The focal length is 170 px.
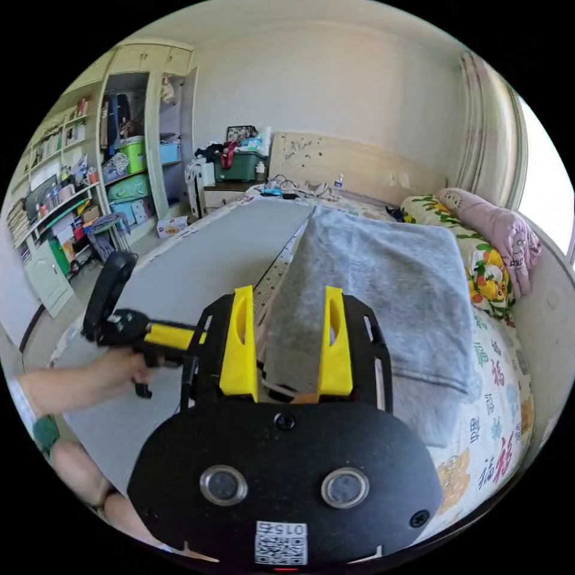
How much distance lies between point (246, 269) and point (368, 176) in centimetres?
223.3

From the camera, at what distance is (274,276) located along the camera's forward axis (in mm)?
663

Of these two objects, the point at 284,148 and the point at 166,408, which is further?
the point at 284,148

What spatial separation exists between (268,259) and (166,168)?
3410mm

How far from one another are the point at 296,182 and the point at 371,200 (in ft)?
3.489

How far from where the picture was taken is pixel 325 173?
1.964 m

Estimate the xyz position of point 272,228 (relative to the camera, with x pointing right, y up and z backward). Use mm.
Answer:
(-111, 392, -1011)

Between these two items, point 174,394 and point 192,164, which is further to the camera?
point 192,164

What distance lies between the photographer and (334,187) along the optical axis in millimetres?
1701

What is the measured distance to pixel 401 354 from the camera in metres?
0.232

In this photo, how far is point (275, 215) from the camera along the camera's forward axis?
1.193 metres

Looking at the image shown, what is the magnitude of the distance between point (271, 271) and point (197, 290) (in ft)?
0.973

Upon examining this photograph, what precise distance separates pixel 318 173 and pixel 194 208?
1940 millimetres

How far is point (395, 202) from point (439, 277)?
91.72 inches

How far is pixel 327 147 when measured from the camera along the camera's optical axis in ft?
5.737

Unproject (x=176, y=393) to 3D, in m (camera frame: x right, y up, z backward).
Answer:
(-0.261, -0.236, -0.294)

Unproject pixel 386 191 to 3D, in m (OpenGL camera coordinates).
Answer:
(1.330, 1.368, -1.868)

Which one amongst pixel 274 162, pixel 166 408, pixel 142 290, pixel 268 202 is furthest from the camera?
pixel 274 162

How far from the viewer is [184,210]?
2.823 metres

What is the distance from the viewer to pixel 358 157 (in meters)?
1.721

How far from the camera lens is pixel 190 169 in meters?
1.763

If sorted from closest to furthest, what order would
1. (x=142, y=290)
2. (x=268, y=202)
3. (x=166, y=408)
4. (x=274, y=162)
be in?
(x=166, y=408)
(x=142, y=290)
(x=268, y=202)
(x=274, y=162)
